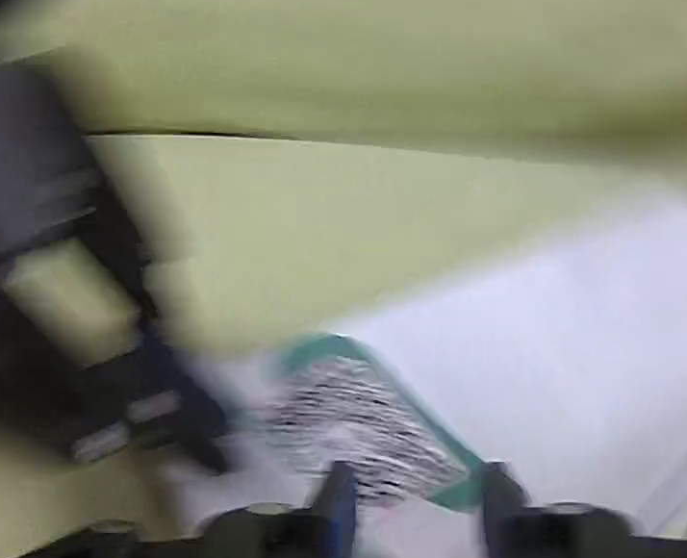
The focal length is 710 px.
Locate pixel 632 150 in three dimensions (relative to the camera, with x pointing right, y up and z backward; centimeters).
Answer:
(24.0, 11.0, -56.2)

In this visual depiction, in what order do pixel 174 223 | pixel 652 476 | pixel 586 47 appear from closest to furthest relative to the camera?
pixel 652 476 < pixel 174 223 < pixel 586 47

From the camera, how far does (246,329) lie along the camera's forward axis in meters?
0.322

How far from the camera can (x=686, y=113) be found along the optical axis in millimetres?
619

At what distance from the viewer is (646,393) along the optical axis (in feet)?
0.879

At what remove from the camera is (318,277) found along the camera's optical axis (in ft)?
1.190

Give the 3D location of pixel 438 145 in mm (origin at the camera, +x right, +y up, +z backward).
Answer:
(72, 103, -545)

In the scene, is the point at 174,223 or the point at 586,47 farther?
the point at 586,47

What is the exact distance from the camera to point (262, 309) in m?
0.335

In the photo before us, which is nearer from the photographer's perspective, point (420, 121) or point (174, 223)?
point (174, 223)

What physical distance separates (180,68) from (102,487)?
397 millimetres

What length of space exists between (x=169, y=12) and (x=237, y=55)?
2.53 inches

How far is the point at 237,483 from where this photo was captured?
228mm

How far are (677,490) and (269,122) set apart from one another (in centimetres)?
43.5

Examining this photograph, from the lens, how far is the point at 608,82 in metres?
0.582

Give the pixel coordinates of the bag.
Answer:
[609,342]

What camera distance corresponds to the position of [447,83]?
558mm

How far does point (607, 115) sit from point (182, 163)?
369mm
